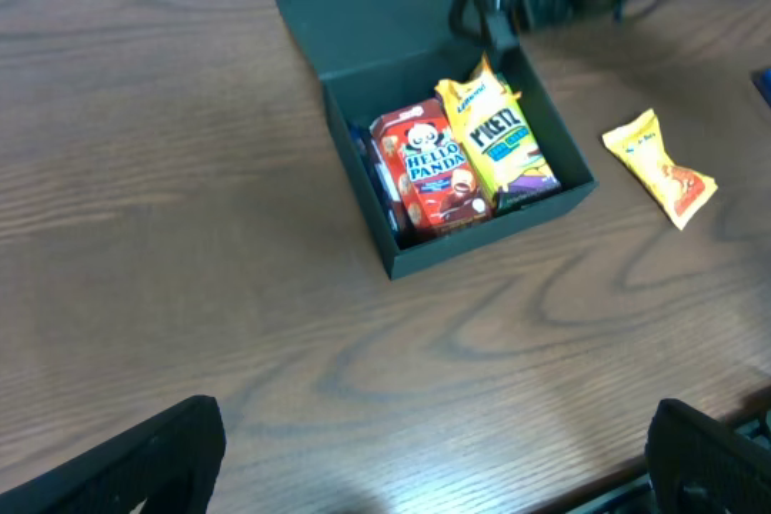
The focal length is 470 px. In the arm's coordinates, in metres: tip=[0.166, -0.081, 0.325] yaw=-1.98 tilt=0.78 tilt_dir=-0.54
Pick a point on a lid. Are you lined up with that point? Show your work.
Lid: pixel (353, 33)
Where the gripper would land, going straight down: (381, 411)
Gap right in the image ≈ -0.045 m
Gap up in the image ≈ 0.351 m
Image right, in the arm's axes = (cos(yaw), sin(yaw)) = (cos(-1.98), sin(-1.98)) = (-0.398, -0.917)
Image up, in the arm's axes = (-sin(yaw), cos(yaw)) = (0.917, -0.398)
Move = gap right × image right + gap up × image up = -0.045 × (-0.398, -0.917) + 0.351 × (0.917, -0.398) = (0.340, -0.098) m
Goal = tip + move = (0.166, -0.081) + (0.340, -0.098) = (0.506, -0.179) m
Length of the move = √(0.340² + (-0.098)²) = 0.354 m
Lined up (within 0.02 m)? 0.354 ≥ 0.02, so no
